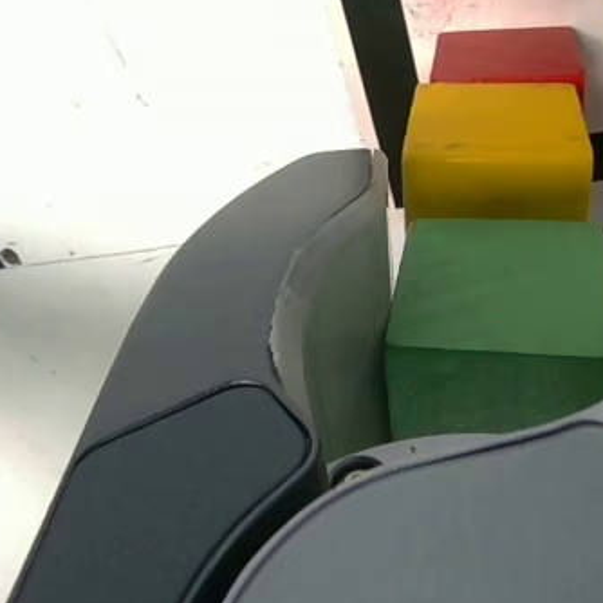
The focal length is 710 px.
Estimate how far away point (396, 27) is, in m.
0.217
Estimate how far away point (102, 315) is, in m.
0.301
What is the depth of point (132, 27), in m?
0.227
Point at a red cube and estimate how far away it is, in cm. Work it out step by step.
Location: (506, 58)
Endpoints: (435, 46), (582, 64)
Span in the image = √((582 − 435)² + (64 − 46)²) = 148 px
Real span ≈ 4.3 cm
Depth = focal length × real span / span in the image = 710 × 4.3 / 148 = 20.6 cm
